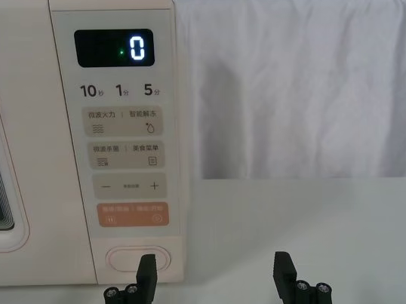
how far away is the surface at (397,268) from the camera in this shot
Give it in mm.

311 millimetres, roughly.

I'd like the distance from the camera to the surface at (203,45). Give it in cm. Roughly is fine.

Maybe 53 centimetres.

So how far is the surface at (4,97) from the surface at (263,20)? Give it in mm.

approx 430 millimetres

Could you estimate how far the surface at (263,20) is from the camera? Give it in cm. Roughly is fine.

About 51 centimetres.

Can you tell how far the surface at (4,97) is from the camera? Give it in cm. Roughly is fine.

It's 21 centimetres away.

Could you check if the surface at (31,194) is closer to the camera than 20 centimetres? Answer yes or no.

no

